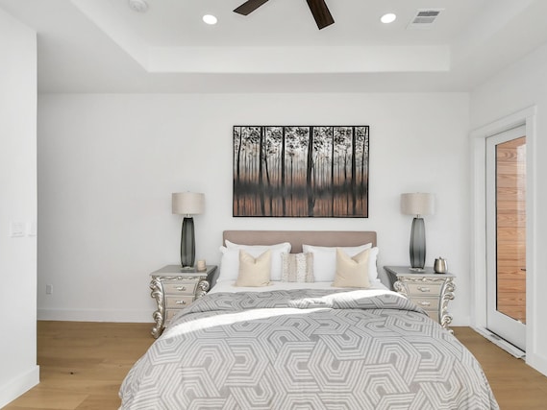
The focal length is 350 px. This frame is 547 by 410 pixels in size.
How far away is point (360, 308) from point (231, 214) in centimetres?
215

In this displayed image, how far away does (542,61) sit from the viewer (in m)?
2.90

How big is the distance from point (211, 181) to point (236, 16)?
186 cm

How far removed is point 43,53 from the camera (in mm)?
3191

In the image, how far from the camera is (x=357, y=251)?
12.3 ft

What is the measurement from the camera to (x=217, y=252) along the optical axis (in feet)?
14.0

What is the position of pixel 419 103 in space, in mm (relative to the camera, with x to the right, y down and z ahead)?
(1733, -1207, 4143)

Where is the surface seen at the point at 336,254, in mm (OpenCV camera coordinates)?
(630, 495, 3489)

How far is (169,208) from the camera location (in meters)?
4.28

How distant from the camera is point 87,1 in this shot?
2.59 m

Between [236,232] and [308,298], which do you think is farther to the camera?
[236,232]

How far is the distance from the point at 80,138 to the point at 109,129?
14.5 inches

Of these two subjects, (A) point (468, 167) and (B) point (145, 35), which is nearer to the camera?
(B) point (145, 35)

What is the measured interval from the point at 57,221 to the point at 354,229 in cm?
357

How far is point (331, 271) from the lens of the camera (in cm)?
361

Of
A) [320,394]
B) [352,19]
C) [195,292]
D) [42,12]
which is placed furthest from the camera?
[195,292]

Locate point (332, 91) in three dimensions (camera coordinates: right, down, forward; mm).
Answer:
(686, -1322, 4107)

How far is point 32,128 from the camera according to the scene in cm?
274

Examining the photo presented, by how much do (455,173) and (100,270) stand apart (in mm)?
4381

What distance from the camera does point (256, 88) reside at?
160 inches

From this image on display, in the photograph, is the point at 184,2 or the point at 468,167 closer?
the point at 184,2

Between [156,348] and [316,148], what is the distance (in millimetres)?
2857

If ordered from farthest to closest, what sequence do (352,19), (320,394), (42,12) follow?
(352,19)
(42,12)
(320,394)
